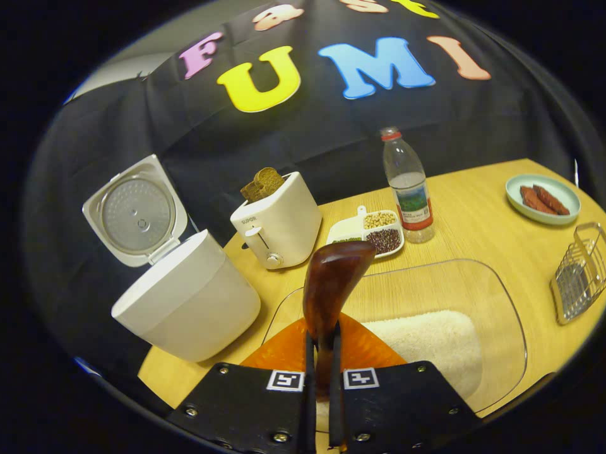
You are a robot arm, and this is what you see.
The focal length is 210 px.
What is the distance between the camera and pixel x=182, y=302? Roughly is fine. 22cm
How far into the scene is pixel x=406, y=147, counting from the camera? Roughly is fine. 25cm
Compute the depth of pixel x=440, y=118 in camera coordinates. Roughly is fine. 46cm
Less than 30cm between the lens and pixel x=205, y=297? Yes
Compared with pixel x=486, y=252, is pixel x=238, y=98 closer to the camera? No
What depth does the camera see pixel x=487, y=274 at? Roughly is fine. 19cm
